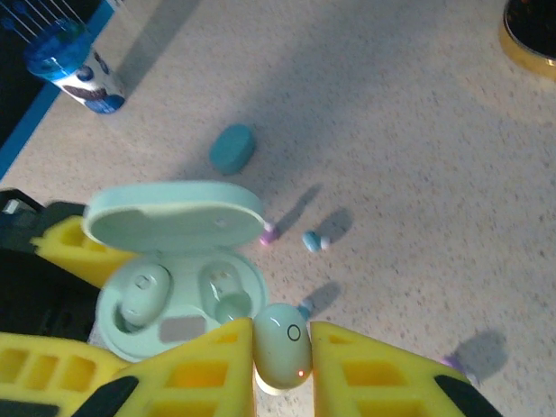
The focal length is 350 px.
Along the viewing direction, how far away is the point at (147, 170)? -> 46.2cm.
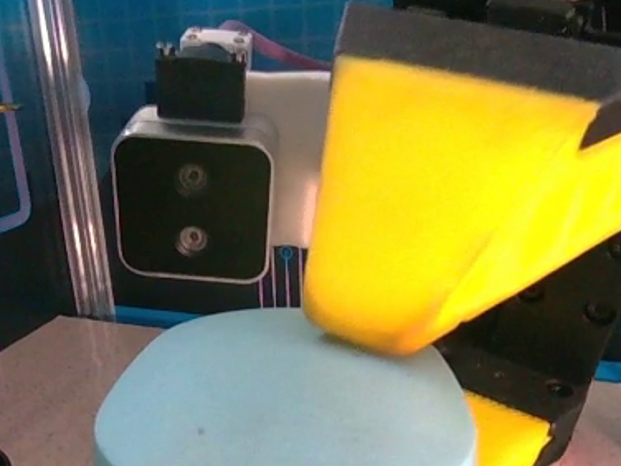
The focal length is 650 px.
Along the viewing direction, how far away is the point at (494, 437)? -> 13.1cm.
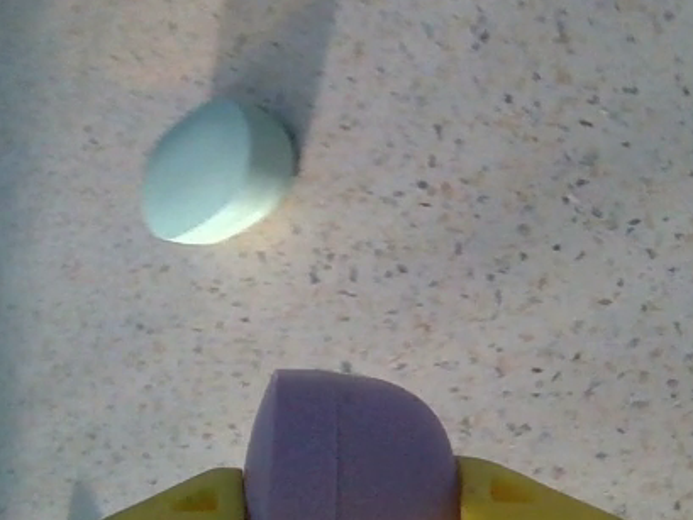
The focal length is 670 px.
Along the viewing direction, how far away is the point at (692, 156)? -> 14.4cm.
